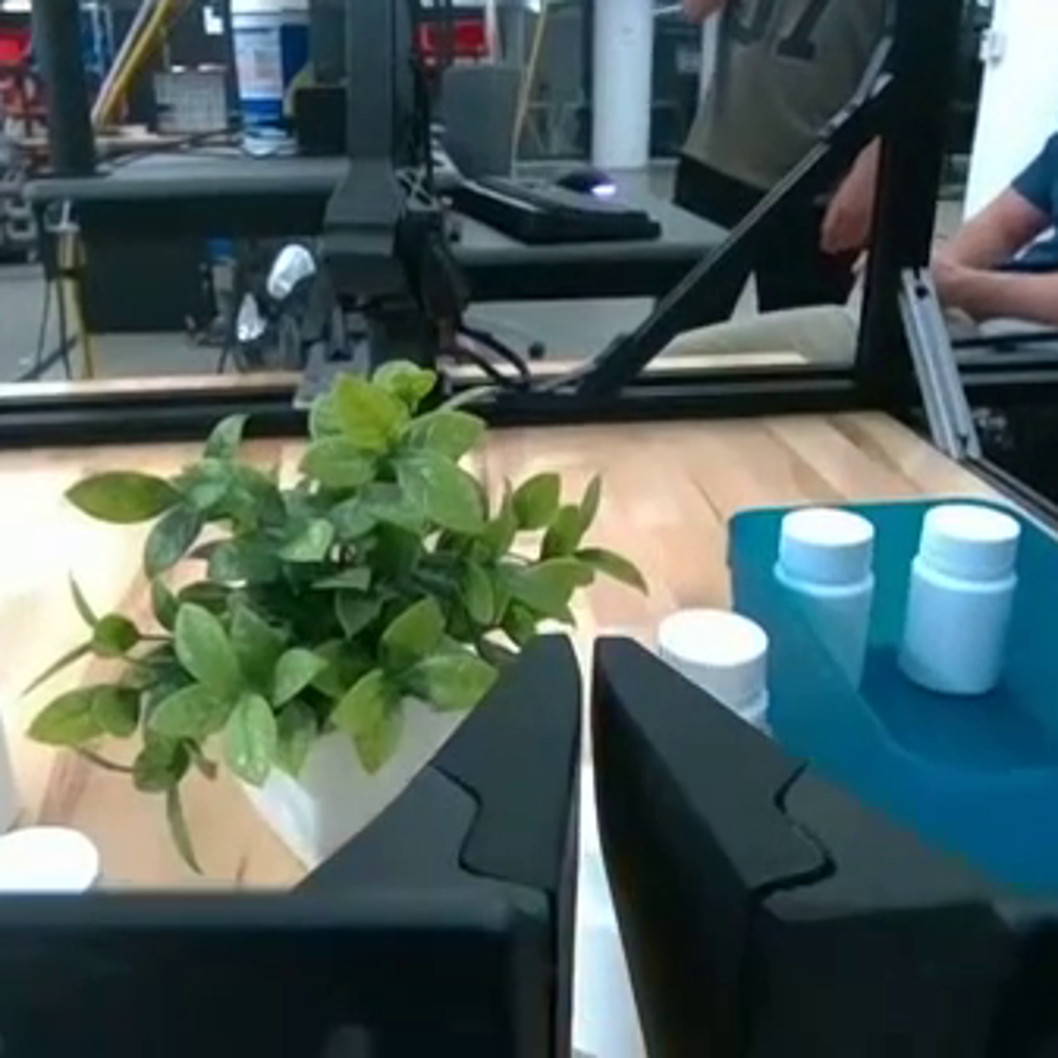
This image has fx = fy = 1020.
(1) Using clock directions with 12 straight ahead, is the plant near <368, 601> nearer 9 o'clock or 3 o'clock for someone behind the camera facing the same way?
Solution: 9 o'clock.
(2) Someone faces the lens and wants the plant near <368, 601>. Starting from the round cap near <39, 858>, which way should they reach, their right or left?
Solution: Left.
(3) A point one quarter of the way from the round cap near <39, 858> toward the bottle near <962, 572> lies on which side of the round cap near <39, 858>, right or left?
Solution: Right.
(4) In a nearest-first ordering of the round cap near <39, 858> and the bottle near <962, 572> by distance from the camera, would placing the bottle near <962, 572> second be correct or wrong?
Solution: Correct.
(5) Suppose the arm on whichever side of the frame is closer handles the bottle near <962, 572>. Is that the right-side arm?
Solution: Yes.
